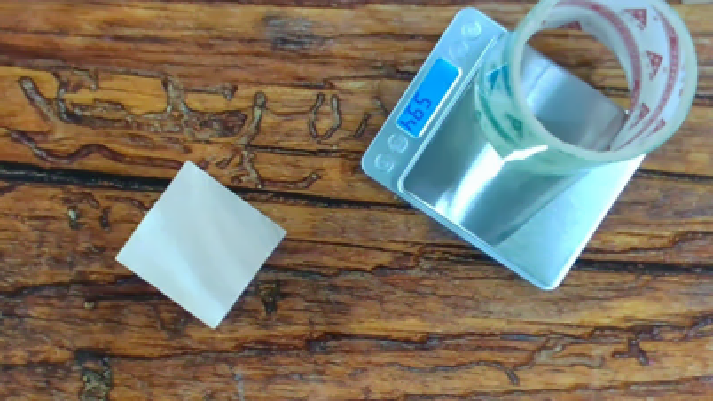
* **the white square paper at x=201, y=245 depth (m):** 0.38
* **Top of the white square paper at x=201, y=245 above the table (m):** 0.07
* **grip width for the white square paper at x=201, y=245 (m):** 0.06
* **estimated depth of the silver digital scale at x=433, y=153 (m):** 0.43
